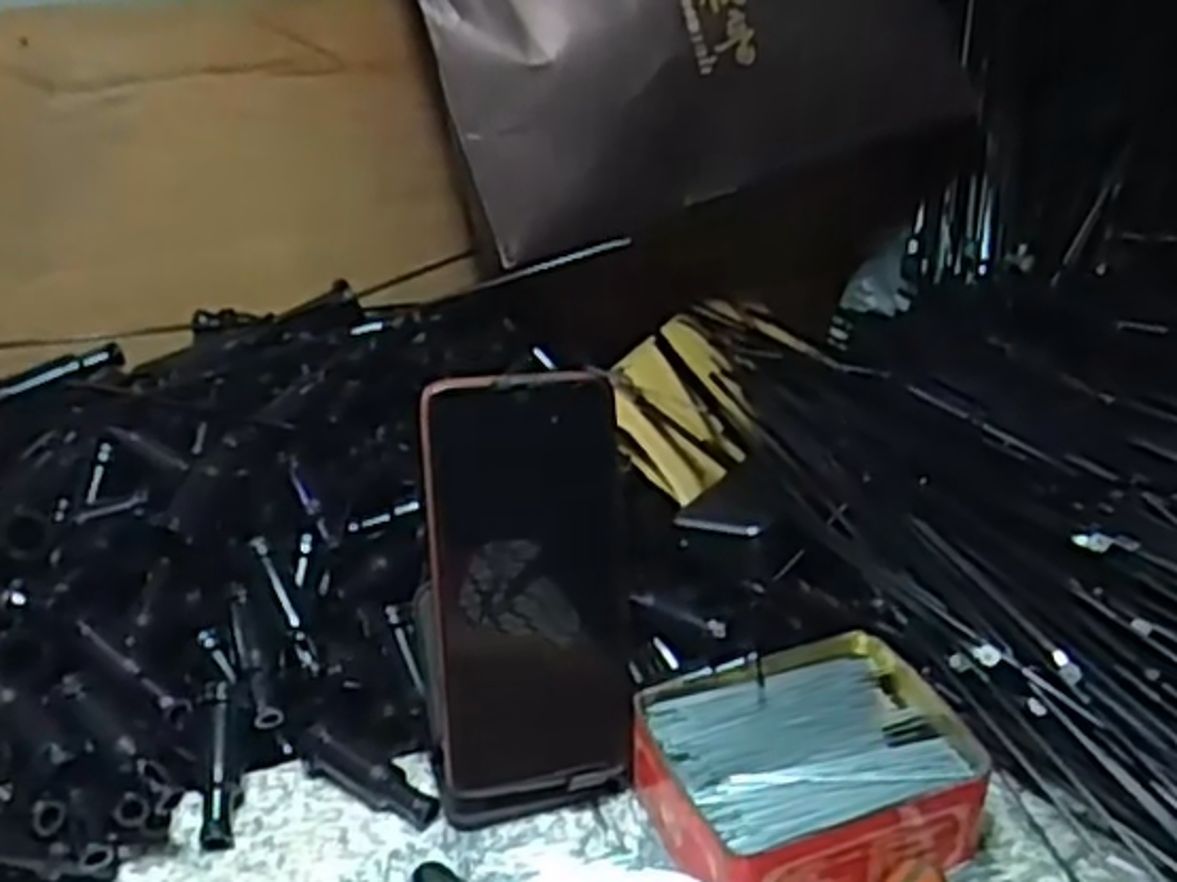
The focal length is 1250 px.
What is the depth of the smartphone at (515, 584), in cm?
50.7
